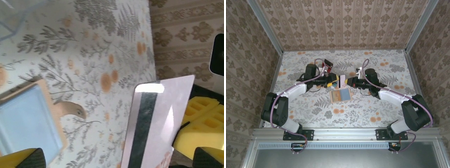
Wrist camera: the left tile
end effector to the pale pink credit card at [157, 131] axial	0.8in
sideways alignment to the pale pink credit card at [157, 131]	0.9in to the right
